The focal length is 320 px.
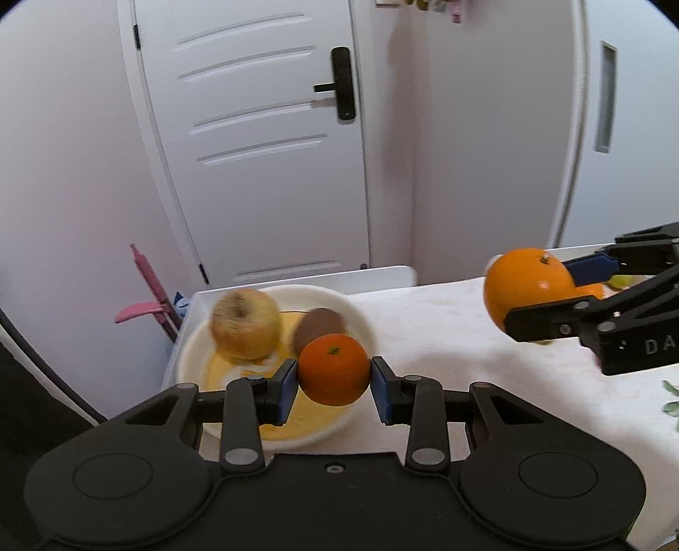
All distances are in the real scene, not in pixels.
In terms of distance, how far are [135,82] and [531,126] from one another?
1.23 metres

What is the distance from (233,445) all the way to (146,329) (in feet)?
3.51

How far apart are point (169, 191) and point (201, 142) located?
0.799 ft

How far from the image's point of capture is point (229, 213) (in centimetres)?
119.9

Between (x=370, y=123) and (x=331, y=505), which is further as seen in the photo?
(x=370, y=123)

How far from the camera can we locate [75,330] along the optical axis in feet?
1.90

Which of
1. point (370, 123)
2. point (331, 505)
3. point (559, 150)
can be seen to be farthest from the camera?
point (370, 123)

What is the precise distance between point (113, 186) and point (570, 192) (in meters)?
1.17

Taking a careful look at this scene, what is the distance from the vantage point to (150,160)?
0.99m

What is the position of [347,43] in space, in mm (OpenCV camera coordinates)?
(38, -851, 831)

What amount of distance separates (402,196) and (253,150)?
0.62m

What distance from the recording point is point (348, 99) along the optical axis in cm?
95.5

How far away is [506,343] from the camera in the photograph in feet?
1.02

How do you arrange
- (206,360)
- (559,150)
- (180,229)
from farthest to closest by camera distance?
(180,229), (559,150), (206,360)

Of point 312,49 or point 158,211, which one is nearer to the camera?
point 312,49

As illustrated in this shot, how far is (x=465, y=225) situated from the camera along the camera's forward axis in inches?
31.66

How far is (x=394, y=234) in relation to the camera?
53.09 inches

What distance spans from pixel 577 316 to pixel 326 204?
3.901 feet

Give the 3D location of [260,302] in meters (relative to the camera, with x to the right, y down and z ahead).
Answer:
(-0.073, 0.008, 0.301)

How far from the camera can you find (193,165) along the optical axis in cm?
105.3

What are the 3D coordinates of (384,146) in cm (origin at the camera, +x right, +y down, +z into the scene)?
(18.0, -55.1, 109.1)

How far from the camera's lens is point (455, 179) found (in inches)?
32.00

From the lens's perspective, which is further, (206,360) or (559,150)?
(559,150)
